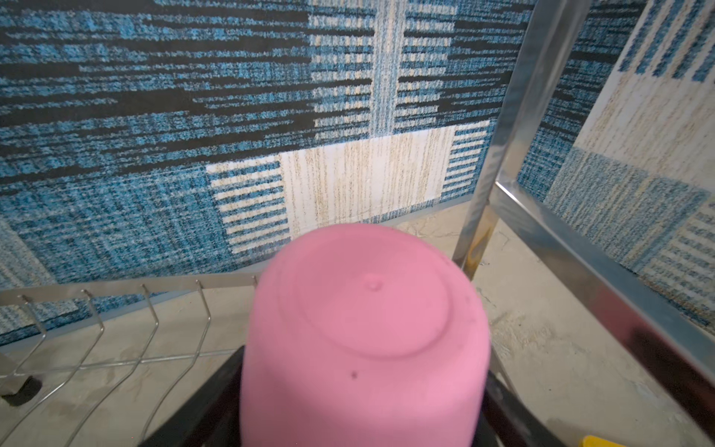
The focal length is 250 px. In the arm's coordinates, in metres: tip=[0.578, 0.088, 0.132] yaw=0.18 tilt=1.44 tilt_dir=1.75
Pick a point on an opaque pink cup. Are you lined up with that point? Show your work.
Opaque pink cup: at (363, 329)
Spot straight below the gripper: (350, 364)
Error right in the picture: about 0.002 m
Error up in the picture: about -0.016 m, after correcting for the viewing angle (in raw pixels, the point is above the landing spot)
Picture right, in the arm's axes = (cos(yaw), sin(yaw)) = (cos(0.18), sin(0.18)) = (0.984, 0.179)
Picture up, in the arm's axes = (-sin(yaw), cos(yaw)) = (-0.179, 0.984)
Move = error right * picture right + error up * picture up = 0.002 * (0.984, 0.179) + (-0.016) * (-0.179, 0.984) = (0.005, -0.015) m
Goal = tip + move = (0.578, 0.088) + (0.005, -0.015) = (0.583, 0.073) m
Distance to move = sqrt(0.005^2 + (-0.015)^2) = 0.016 m
Lined up (within 0.02 m)? 0.016 < 0.02, so yes
